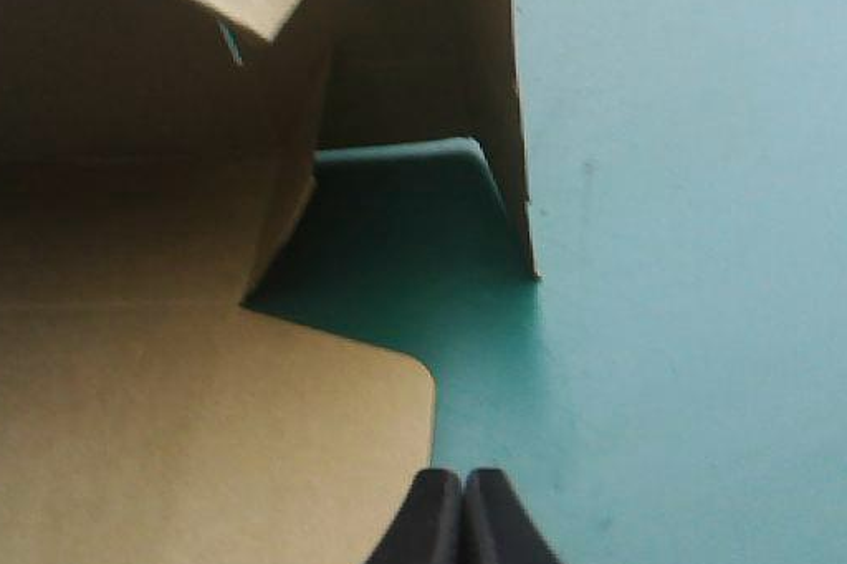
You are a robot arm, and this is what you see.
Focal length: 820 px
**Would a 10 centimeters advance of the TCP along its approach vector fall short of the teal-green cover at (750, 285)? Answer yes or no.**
Yes

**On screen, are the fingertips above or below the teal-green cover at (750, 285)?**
Below

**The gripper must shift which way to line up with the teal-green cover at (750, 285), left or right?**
Right

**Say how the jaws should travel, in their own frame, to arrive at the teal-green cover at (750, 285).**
Right: 12.8 centimeters; down: 4.2 centimeters; forward: 23.5 centimeters

